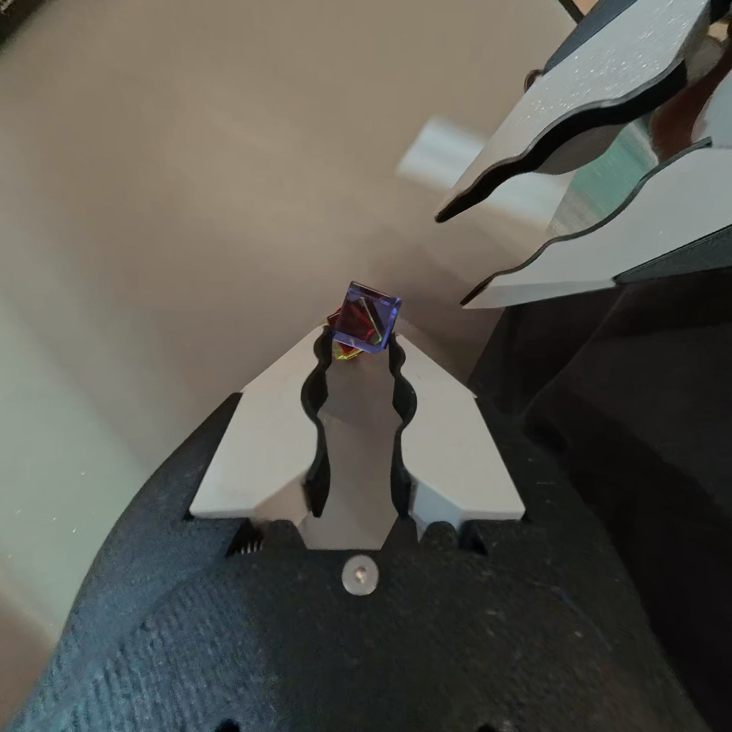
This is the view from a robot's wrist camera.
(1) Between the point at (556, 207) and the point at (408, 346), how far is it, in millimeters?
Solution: Just about 236 millimeters.
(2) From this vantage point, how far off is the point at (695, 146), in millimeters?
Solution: 89 millimeters.
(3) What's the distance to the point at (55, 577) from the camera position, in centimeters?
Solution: 16.3 centimeters.
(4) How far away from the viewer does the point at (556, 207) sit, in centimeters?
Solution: Somewhere near 25.9 centimeters.
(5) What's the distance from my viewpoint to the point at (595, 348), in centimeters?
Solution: Roughly 17.3 centimeters.
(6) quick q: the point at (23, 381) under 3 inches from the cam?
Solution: no
